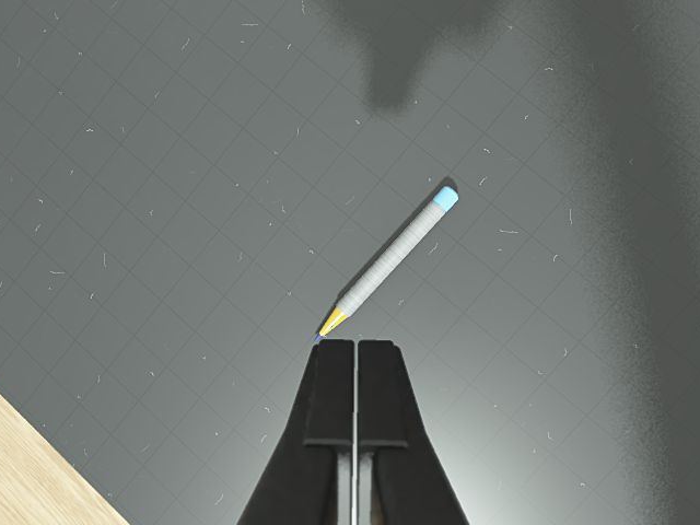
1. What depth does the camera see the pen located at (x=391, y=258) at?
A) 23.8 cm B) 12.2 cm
A
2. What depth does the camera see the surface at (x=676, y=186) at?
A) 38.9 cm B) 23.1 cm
B
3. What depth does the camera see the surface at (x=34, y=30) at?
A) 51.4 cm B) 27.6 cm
B
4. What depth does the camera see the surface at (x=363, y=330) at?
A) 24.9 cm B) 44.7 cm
A
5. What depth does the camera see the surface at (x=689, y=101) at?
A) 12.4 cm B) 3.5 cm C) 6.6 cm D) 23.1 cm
D
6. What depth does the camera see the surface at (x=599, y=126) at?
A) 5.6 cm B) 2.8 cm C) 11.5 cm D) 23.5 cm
D
